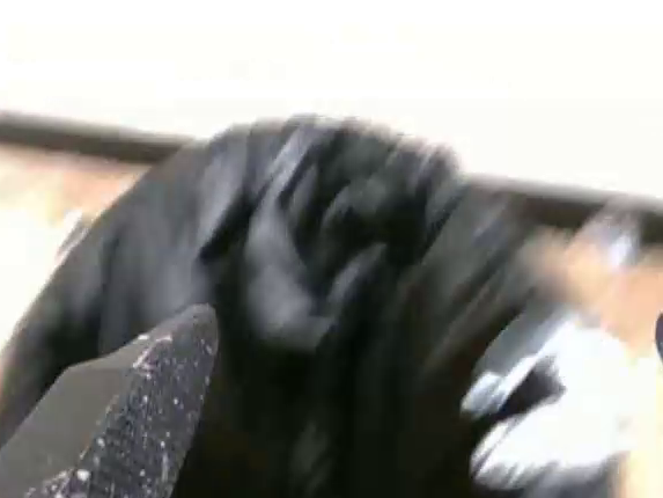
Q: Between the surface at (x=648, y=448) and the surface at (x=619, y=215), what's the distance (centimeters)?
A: They're about 19.0 centimeters apart.
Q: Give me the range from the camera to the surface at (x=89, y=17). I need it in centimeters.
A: Around 68.8 centimeters.
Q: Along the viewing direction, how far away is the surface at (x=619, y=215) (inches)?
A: The camera is 22.1 inches from the surface at (x=619, y=215).
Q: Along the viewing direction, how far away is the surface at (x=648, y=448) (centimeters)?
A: That's 45.7 centimeters.
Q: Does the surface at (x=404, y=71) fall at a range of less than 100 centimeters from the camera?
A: yes
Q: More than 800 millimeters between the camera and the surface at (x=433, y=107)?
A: no
